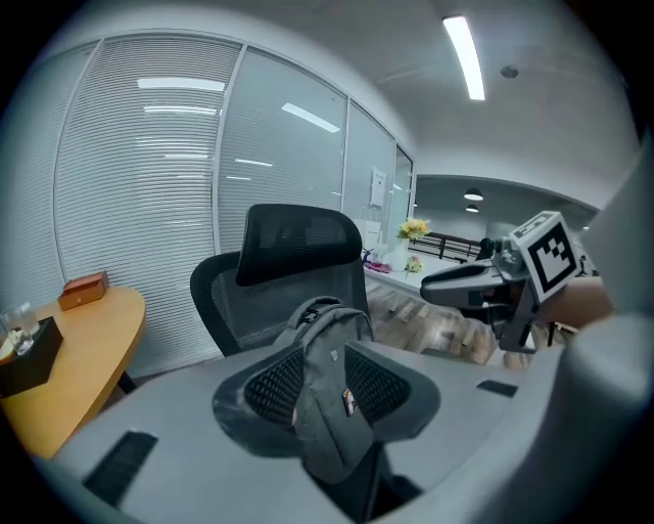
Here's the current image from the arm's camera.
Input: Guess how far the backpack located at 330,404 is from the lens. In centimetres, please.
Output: Roughly 23.6 cm.
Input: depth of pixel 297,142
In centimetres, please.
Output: Roughly 104.3 cm.
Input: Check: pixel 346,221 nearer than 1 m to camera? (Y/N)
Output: Y.
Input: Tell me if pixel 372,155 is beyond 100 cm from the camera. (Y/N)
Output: Y.
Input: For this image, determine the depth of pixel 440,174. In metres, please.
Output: About 2.452 m from the camera.
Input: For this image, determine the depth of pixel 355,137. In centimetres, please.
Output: Maybe 143.5 cm.
